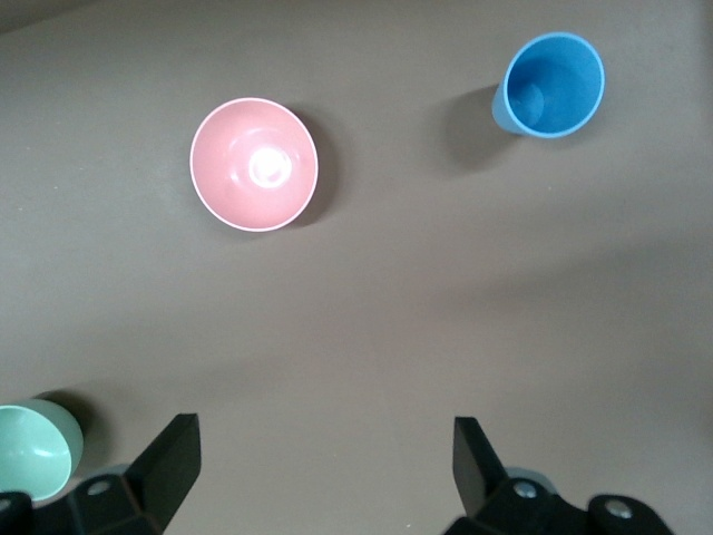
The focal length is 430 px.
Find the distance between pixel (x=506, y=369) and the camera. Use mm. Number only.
526
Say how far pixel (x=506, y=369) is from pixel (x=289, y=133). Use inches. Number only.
14.8
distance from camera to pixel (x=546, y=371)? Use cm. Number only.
52.3
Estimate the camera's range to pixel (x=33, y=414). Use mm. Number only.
567
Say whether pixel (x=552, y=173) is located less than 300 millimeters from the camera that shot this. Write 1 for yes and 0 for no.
0
